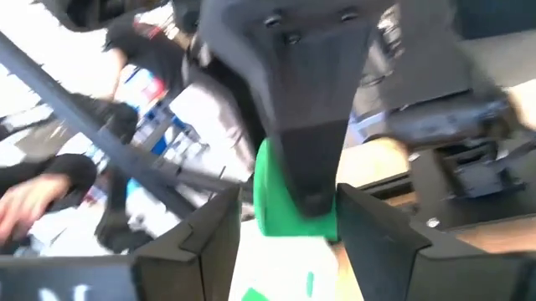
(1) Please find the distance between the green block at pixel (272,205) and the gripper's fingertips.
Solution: 0.011 m.
